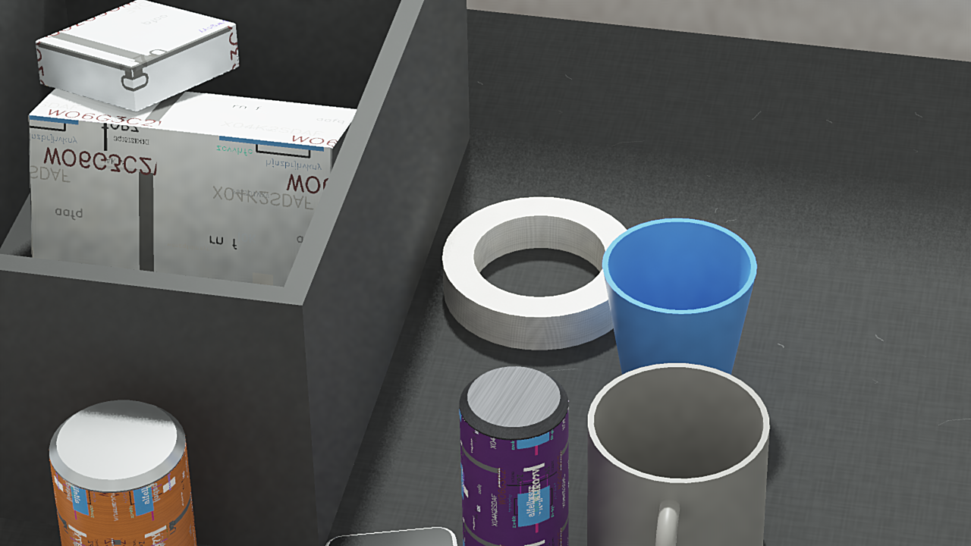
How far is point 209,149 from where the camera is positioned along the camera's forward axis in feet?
5.525

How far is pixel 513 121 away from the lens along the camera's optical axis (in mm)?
1876

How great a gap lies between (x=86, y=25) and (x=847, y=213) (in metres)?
0.461

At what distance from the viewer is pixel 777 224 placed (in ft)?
5.872

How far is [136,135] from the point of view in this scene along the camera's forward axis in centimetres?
169.0

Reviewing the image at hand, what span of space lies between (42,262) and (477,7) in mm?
623

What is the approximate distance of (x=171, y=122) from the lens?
5.561 feet

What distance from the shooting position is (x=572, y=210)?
1764mm

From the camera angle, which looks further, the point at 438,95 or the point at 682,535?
the point at 438,95

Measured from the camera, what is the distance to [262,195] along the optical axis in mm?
1688

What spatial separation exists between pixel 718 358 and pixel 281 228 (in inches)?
10.13

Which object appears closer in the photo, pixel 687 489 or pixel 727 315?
pixel 687 489

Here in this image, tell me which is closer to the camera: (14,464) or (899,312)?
(14,464)

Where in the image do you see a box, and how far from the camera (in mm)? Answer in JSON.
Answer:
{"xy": [137, 54], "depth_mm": 1706}

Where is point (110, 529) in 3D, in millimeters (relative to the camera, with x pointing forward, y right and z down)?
(1457, -180, 123)

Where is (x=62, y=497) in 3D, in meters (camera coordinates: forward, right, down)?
(1.461, -0.204, 0.108)

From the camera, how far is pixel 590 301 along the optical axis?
1.698 m

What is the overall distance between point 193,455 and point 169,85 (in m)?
0.265
